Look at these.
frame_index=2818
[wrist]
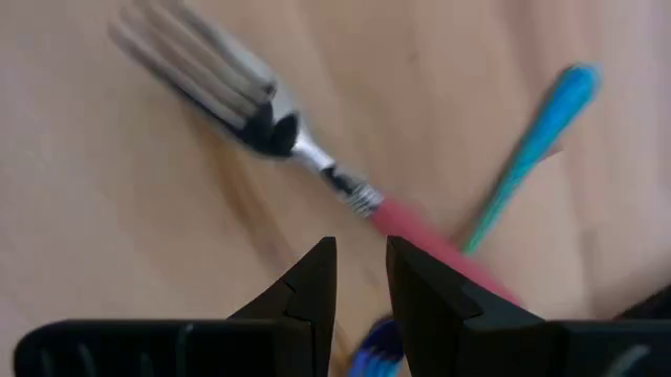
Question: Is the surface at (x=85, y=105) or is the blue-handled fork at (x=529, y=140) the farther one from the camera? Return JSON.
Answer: {"value": "blue-handled fork at (x=529, y=140)"}

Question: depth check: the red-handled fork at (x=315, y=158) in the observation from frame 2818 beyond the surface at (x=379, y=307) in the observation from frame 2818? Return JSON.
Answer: {"value": false}

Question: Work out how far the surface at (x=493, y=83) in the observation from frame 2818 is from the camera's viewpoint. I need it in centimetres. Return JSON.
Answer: {"value_cm": 14}

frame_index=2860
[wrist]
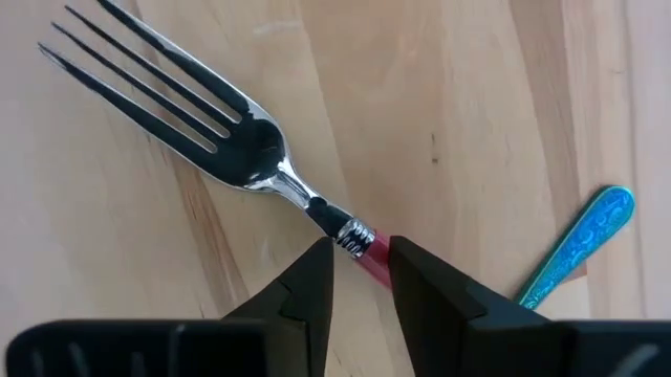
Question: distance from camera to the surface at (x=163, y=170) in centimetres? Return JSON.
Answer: {"value_cm": 11}

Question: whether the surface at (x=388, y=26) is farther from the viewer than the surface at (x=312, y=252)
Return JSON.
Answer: {"value": true}

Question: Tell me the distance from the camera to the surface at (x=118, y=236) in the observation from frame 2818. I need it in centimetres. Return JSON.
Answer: {"value_cm": 12}

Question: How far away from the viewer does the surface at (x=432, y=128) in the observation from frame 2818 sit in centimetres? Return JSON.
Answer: {"value_cm": 14}

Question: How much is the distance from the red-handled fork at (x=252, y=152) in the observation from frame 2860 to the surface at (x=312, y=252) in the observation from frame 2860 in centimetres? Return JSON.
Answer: {"value_cm": 4}

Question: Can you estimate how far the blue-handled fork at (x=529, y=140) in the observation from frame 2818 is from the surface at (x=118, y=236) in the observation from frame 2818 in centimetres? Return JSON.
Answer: {"value_cm": 18}

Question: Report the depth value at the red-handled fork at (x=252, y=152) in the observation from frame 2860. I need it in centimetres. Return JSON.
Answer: {"value_cm": 11}

